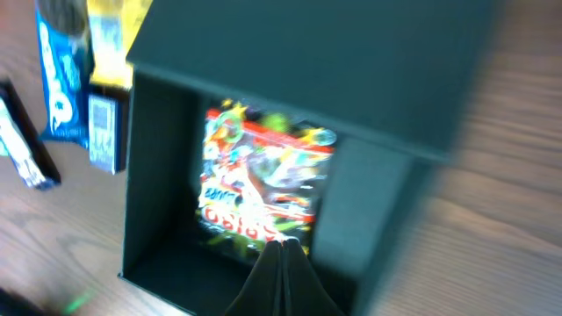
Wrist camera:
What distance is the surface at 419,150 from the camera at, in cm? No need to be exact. Around 14 cm
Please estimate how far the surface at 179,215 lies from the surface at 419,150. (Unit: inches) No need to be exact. Around 10 in
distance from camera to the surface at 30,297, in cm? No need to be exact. Around 47 cm
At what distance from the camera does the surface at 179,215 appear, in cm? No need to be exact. Around 30 cm
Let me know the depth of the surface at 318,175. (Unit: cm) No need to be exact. Around 23 cm
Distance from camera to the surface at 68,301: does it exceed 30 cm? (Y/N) Y
